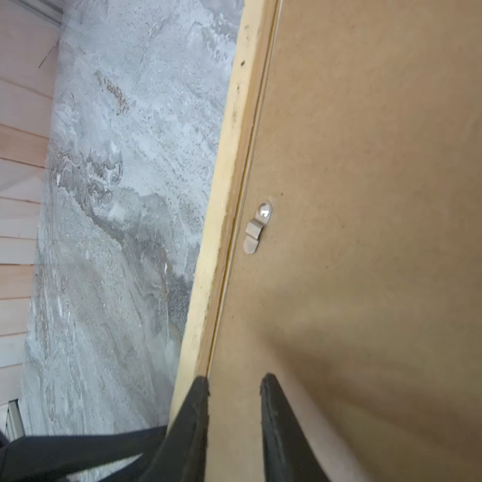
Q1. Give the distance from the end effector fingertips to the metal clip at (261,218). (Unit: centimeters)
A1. That's about 6.5 cm.

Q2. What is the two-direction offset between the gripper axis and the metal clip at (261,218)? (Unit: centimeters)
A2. It's 1.4 cm to the right and 4.0 cm up in the gripper's frame.

